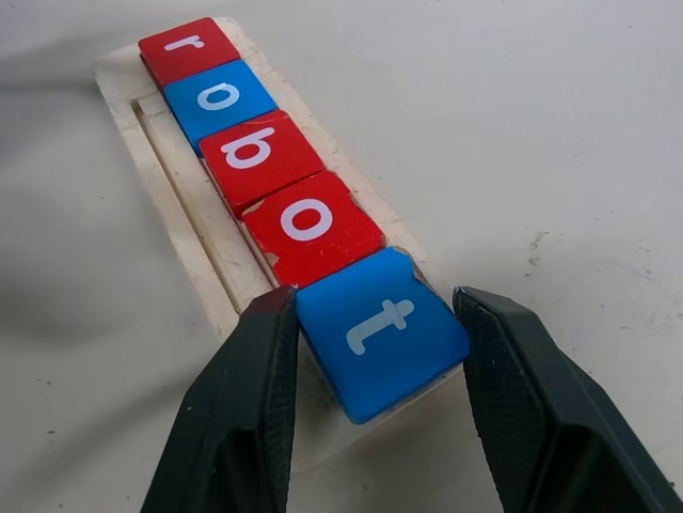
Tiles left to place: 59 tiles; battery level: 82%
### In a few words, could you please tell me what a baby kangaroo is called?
It's called a joey

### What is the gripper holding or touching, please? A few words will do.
A blue tile with a white letter t

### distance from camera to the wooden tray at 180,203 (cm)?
13.2

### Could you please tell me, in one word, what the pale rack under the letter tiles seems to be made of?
Wood

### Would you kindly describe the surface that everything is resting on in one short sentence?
Everything is resting on a plain, light-coloured surface with a few small specks and marks.

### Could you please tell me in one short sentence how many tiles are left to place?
There are 59 tiles left to place.

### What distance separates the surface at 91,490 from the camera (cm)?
9.5

